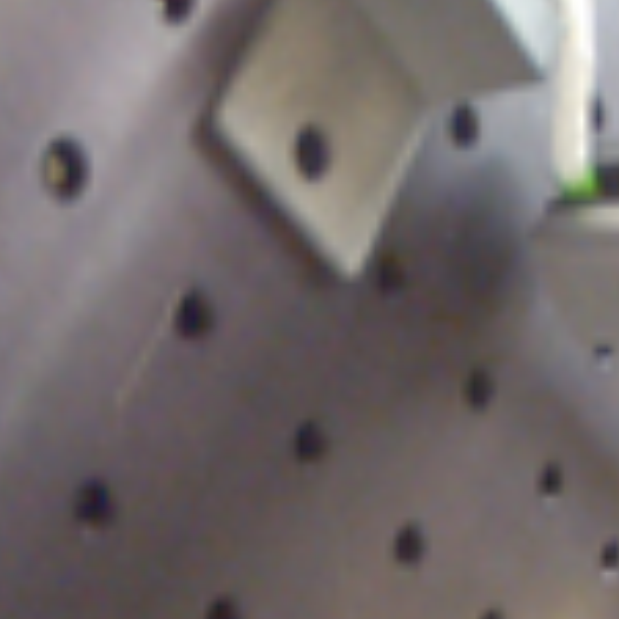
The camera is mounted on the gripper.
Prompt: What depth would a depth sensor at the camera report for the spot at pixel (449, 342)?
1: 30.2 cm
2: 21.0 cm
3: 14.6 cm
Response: 3

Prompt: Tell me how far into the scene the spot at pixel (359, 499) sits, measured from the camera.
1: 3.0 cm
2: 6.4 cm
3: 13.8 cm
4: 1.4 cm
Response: 3

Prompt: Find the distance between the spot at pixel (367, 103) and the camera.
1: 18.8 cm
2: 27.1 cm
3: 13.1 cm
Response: 3

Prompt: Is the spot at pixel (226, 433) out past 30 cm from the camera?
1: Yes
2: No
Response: 2

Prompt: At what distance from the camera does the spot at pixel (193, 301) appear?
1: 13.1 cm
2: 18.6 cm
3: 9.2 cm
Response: 1

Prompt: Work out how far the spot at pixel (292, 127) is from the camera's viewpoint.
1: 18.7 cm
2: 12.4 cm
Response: 2

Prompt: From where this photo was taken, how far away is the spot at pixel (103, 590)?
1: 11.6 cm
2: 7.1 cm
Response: 1

